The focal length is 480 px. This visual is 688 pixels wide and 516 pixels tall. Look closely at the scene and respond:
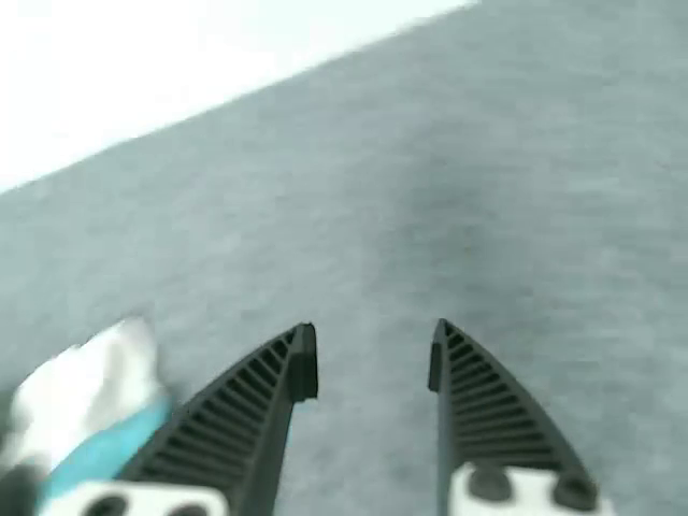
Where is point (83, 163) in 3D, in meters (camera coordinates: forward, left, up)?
(0.390, 0.208, 0.076)

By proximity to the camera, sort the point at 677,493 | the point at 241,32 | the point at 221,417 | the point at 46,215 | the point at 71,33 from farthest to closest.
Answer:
the point at 46,215 > the point at 241,32 > the point at 71,33 > the point at 677,493 > the point at 221,417

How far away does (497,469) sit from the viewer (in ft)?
0.25

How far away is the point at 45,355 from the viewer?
346mm

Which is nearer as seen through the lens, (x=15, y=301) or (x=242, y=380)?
(x=242, y=380)

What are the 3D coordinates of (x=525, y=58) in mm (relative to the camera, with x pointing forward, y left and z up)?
(353, -132, 145)

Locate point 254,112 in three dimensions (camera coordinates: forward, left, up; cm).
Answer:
(37.8, 6.9, 11.5)

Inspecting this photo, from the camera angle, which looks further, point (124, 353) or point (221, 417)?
point (124, 353)

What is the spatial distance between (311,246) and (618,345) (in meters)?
0.20

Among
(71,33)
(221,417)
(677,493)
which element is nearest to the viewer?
(221,417)

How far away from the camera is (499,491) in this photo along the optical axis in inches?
2.83

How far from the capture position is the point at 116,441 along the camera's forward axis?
283mm

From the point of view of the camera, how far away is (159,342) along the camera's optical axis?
0.34 m

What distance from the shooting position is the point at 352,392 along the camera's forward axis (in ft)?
1.00

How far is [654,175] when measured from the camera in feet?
1.03

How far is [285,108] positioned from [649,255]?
27.0 cm

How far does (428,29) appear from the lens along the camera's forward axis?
37.4 cm

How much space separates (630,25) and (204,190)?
331 millimetres

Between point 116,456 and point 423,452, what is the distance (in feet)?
0.58

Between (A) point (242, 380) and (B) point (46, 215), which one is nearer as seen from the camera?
(A) point (242, 380)

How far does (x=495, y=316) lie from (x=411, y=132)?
143 mm

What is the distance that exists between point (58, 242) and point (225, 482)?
0.35 m

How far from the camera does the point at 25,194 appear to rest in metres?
0.39
